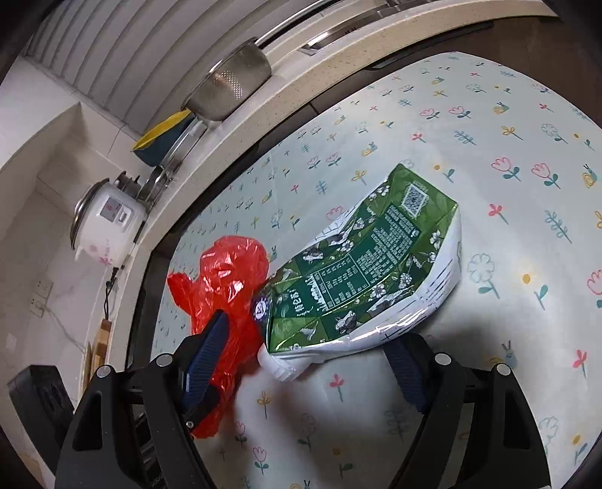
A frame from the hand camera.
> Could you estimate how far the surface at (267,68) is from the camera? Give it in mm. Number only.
426
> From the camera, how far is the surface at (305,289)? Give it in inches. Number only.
4.4
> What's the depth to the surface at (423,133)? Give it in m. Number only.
0.159
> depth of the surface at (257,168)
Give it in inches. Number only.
13.8
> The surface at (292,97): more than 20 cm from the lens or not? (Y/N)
Y
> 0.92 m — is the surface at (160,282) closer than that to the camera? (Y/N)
Y
